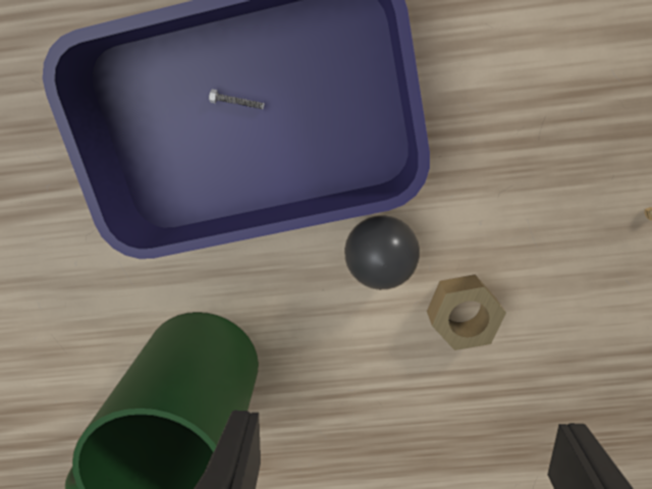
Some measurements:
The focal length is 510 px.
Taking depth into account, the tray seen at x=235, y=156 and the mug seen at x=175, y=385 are 13 cm apart.
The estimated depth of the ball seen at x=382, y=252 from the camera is 27 cm.
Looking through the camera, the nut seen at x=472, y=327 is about 32 cm away.
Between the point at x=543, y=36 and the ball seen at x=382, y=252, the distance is 14 cm.
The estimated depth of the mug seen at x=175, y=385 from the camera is 26 cm.
